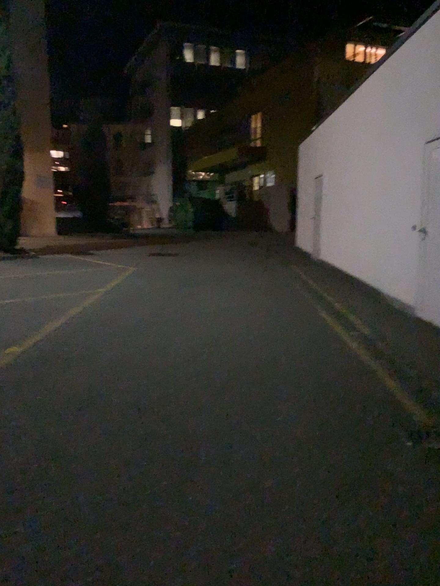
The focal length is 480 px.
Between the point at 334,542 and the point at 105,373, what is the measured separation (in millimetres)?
2432

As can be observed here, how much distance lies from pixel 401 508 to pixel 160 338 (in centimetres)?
311

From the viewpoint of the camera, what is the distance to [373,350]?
15.4 ft

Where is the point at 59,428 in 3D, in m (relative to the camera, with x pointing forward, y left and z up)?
(3.01, 0.99, -0.88)

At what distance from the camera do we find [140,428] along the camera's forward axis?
303 centimetres

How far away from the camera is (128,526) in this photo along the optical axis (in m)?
2.12

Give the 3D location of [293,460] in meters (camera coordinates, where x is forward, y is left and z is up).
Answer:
(2.74, -0.42, -0.98)

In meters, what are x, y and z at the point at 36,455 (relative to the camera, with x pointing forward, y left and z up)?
(2.69, 1.02, -0.94)

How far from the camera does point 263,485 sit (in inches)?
97.0

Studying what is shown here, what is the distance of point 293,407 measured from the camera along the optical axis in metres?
3.44

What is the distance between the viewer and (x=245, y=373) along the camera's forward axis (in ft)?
13.4

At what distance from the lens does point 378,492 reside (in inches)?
95.7

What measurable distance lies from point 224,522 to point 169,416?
111cm

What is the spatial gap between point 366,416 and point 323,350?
1.45m

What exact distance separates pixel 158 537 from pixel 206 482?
46 centimetres

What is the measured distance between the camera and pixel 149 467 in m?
2.59

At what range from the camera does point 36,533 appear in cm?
206
